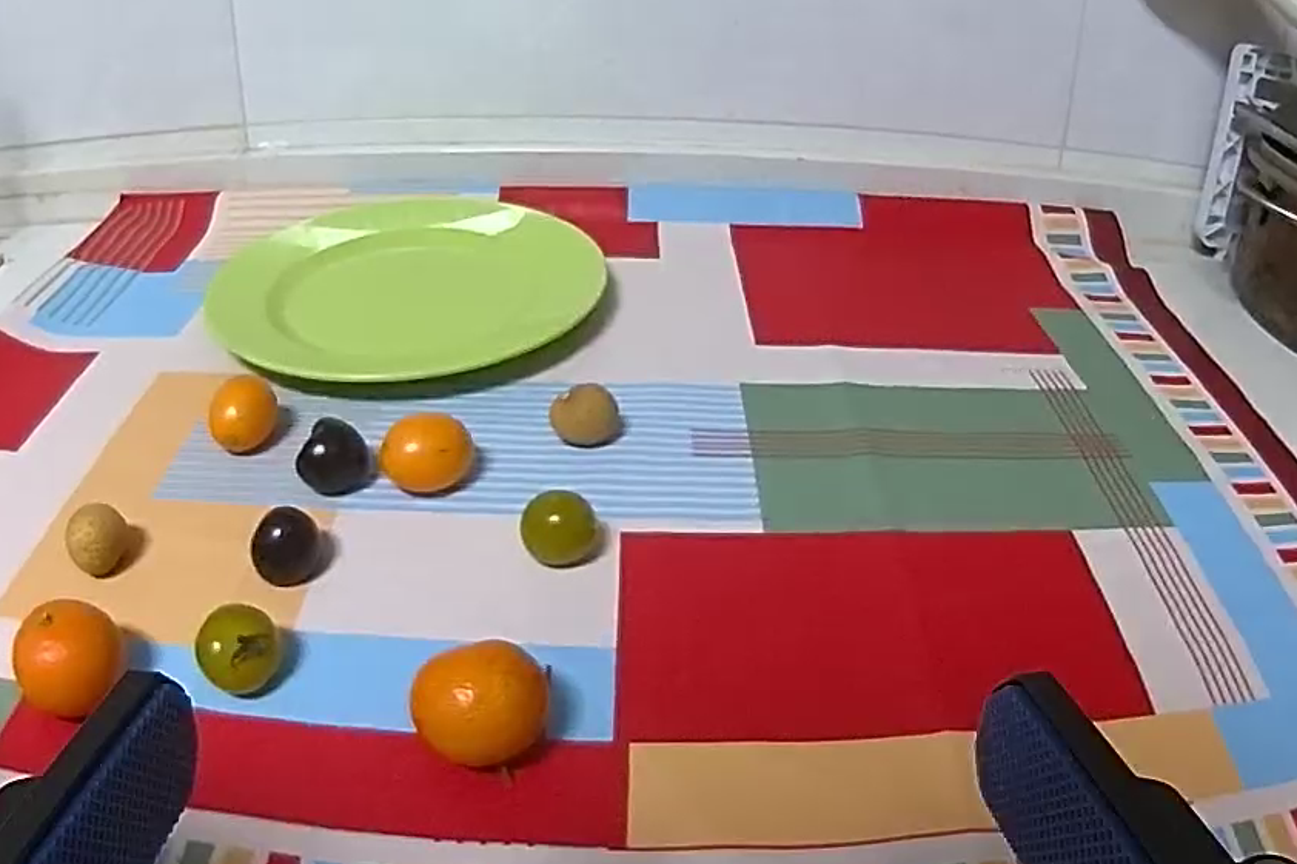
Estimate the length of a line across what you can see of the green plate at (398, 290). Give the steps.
Real size ≈ 21.9 cm
Edge pixels: (204, 312), (605, 268)
Apparent size = √((605 - 204)² + (312 - 268)²) = 403 px
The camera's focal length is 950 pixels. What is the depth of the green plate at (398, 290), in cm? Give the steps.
Distance = focal length · real size / apparent size = 950 · 21.9 / 403 = 51.6 cm
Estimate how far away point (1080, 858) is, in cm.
7.8
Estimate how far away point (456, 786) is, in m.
0.26
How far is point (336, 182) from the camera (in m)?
0.63
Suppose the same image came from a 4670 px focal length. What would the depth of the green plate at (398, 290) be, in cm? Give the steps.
Distance = focal length · real size / apparent size = 4670 · 21.9 / 403 = 253.8 cm
